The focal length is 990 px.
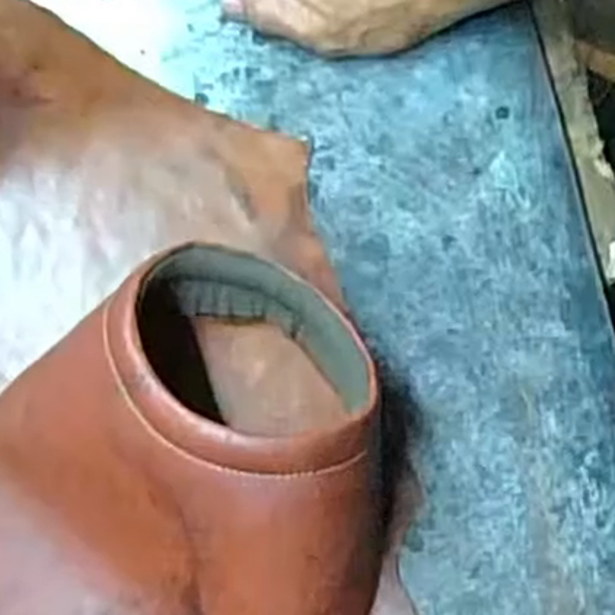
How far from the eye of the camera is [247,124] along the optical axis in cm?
52.8

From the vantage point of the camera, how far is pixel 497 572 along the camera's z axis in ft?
1.456

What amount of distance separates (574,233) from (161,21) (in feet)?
0.828

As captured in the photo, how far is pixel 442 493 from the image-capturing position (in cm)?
45.7

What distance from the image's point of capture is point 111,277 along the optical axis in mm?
504

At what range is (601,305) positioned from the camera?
48.0 cm

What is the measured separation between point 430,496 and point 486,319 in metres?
0.091

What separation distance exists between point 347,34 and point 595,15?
0.142 m

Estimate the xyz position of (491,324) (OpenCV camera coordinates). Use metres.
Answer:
(0.090, 0.008, 0.482)

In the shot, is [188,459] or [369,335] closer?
[188,459]

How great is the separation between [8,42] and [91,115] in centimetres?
5.2

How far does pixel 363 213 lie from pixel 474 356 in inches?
3.68

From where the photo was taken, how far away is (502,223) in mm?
498

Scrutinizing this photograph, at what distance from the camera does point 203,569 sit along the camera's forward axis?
1.346 ft

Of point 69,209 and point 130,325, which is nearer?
point 130,325

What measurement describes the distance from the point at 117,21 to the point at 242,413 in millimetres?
239

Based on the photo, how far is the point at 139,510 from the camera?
41.5 cm

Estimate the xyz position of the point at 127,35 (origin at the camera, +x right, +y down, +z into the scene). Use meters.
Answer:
(-0.099, -0.150, 0.547)

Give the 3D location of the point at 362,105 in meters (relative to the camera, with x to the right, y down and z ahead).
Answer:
(0.029, -0.106, 0.524)

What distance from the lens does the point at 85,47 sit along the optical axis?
1.637ft
